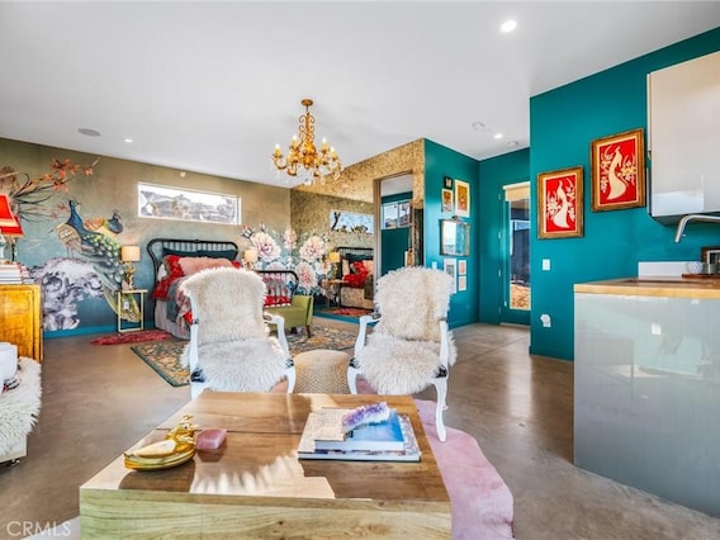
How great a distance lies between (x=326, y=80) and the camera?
317 cm

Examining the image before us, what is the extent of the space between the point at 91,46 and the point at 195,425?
3168mm

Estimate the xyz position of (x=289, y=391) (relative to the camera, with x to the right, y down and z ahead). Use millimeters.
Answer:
(-467, 793, 2142)

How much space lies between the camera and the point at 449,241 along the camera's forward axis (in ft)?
17.2

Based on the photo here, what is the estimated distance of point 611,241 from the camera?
3306 millimetres

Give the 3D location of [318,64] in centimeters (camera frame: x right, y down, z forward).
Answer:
(-37, -182, 290)

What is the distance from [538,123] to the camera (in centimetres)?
376

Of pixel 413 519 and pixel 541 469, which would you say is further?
pixel 541 469

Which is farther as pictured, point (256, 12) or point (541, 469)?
point (256, 12)

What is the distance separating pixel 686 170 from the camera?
7.28ft

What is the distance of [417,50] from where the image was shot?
2.77 meters

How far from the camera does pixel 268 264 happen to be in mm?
6915

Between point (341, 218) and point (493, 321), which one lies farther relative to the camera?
point (341, 218)

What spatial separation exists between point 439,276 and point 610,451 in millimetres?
1327

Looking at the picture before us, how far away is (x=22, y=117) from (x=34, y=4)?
2.41m

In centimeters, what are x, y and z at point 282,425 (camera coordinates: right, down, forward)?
(-30, 59, 123)

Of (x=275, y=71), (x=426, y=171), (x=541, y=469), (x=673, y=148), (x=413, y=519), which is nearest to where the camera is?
(x=413, y=519)

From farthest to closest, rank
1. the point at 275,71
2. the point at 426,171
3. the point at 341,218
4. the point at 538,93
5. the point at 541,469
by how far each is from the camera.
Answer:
the point at 341,218, the point at 426,171, the point at 538,93, the point at 275,71, the point at 541,469

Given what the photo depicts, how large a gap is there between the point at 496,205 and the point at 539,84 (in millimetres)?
2388

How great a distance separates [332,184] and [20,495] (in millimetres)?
5828

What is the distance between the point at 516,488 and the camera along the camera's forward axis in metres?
1.59

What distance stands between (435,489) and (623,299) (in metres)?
1.38

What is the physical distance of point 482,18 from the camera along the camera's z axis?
2441mm
